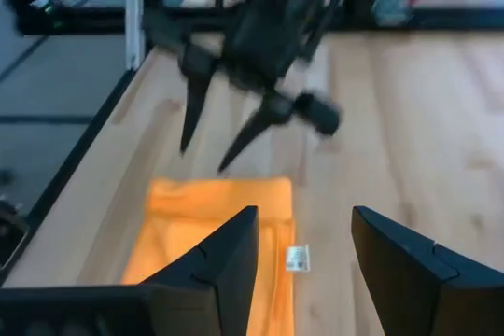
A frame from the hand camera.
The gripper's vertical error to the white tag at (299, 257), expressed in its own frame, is 11.8cm down.
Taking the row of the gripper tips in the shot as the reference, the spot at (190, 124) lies above it.
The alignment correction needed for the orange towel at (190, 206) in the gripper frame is 10.5cm left and 8.9cm down.
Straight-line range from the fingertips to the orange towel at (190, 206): 22.5cm.
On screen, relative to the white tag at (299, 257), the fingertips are higher.
